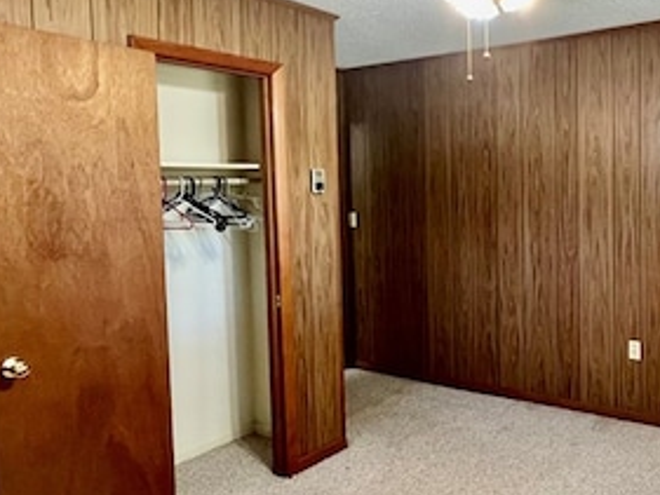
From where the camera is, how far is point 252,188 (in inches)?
153

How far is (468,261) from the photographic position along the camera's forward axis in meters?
4.37

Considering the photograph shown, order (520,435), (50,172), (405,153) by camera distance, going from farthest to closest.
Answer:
(405,153), (520,435), (50,172)

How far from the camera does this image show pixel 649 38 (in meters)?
3.29

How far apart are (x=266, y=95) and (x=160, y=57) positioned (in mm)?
531

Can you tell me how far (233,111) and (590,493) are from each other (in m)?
2.78

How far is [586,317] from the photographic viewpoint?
376 cm

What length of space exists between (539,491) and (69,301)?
212 cm

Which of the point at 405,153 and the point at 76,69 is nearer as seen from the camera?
the point at 76,69

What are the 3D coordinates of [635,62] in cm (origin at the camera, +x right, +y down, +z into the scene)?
(180, -110, 336)

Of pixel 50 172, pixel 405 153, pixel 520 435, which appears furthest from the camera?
pixel 405 153

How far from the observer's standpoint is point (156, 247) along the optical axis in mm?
2773

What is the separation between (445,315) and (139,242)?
8.08ft

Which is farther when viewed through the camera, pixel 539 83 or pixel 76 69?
pixel 539 83

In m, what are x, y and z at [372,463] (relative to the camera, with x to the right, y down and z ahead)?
(0.26, 1.12, 3.43)

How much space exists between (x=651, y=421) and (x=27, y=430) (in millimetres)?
3067

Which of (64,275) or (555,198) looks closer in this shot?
(64,275)

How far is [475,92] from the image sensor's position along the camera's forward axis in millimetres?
4178

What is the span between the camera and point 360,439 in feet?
12.4

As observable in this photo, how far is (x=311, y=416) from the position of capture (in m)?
3.51

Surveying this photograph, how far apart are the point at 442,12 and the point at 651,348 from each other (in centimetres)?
229

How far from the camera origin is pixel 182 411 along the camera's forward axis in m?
3.79

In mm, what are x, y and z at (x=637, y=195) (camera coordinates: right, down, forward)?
(1830, -304, 3428)
